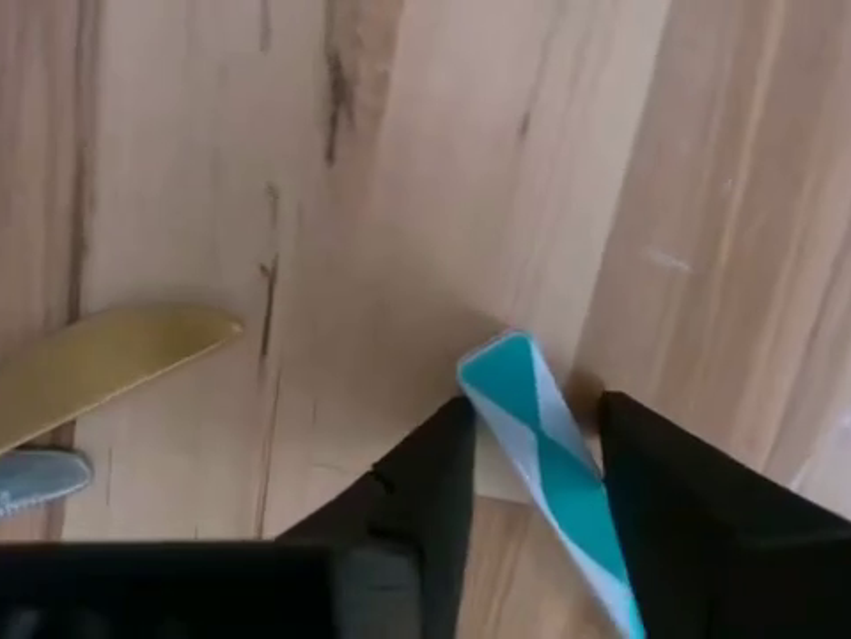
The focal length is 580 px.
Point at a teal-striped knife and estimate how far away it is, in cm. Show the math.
Location: (545, 451)
Opposite edges: (538, 504), (600, 473)
Span in the image = √((600 - 538)² + (504 - 473)²) = 69 px
Real span ≈ 1.2 cm
Depth = focal length × real span / span in the image = 580 × 1.2 / 69 = 10.1 cm
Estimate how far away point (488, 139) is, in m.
0.100
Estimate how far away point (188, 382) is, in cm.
10.5
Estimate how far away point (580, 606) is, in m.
0.120
